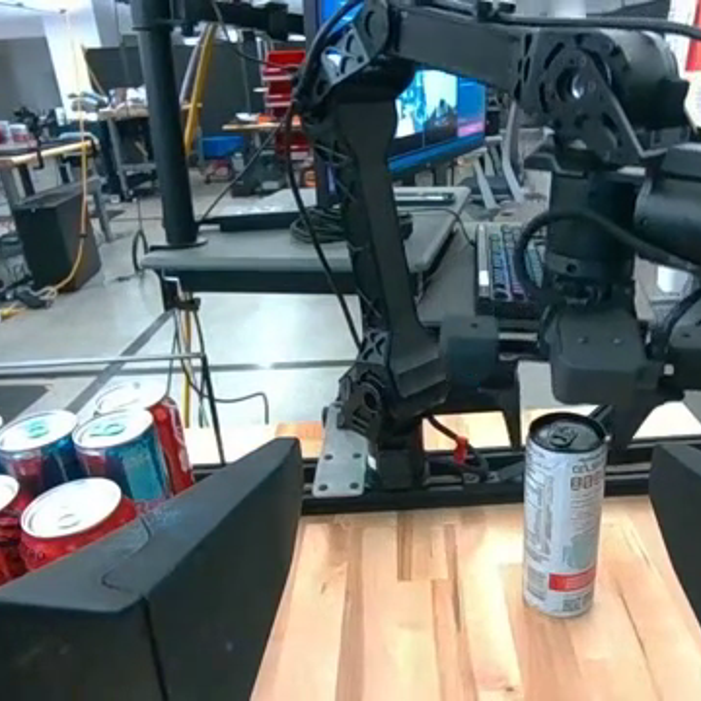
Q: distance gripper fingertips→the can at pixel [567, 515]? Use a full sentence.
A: The can at pixel [567, 515] lies roughly 35.9 cm from the fingertips.
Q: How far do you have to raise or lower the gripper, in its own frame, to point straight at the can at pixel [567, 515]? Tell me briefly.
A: It's 20.1 cm down.
